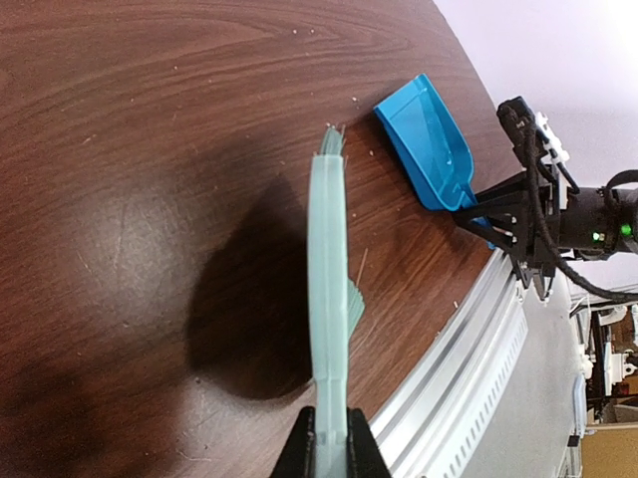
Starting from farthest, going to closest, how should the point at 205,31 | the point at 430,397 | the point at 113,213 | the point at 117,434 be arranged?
the point at 430,397, the point at 205,31, the point at 113,213, the point at 117,434

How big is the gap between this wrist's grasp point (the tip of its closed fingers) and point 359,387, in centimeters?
10.9

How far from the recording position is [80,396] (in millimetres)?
103

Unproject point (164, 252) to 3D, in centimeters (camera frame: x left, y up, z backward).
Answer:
(7.4, -0.1, -14.2)

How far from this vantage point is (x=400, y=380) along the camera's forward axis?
219mm

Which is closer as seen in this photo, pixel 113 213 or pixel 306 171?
pixel 113 213

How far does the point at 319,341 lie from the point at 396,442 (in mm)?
173

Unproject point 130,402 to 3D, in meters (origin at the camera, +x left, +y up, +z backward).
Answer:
(0.084, -0.065, -0.116)

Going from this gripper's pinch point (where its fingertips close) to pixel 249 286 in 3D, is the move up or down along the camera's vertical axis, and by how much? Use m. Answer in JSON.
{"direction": "up", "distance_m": 0.034}

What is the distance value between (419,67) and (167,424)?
1.383 feet

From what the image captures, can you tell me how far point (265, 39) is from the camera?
209 mm

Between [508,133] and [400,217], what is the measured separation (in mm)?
112

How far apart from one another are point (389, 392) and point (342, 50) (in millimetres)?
282

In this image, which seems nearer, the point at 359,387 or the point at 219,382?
the point at 219,382

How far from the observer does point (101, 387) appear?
0.110m

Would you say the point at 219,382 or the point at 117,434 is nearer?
the point at 117,434

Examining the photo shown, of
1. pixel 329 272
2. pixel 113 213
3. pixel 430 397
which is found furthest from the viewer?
pixel 430 397

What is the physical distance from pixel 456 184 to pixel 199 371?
0.276 m

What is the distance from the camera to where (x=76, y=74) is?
0.123 metres

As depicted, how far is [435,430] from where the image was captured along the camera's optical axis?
0.759 feet

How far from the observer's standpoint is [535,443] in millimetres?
370

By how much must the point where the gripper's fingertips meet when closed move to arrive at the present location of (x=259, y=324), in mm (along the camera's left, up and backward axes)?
(35, 15, -72)

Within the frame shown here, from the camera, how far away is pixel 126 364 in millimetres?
119

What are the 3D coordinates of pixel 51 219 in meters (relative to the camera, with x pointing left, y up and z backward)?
(0.118, 0.013, -0.110)

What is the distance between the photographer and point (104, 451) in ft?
0.334

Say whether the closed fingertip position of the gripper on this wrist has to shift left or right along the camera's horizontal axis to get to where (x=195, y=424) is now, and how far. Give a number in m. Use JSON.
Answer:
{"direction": "left", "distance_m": 0.061}

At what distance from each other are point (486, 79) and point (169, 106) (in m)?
0.613
